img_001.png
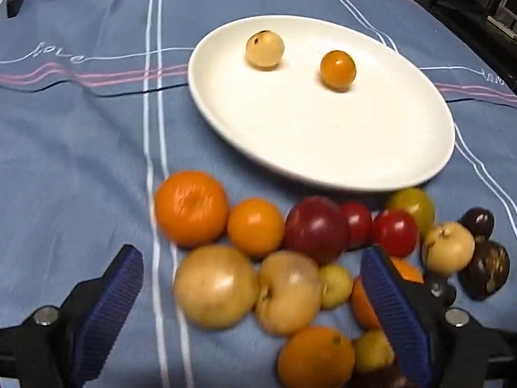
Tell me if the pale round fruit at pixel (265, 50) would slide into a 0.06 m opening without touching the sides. yes
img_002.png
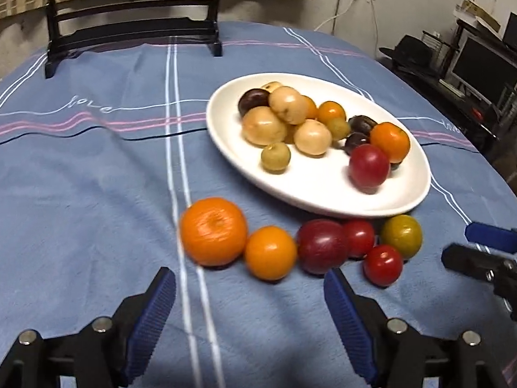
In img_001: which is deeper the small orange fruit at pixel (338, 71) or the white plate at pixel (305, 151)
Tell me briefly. Looks like the small orange fruit.
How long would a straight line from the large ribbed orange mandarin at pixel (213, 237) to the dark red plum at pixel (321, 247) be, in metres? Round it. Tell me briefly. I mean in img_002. It comes to 0.07 m.
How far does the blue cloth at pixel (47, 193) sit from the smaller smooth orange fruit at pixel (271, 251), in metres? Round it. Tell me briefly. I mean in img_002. Roughly 0.20 m.
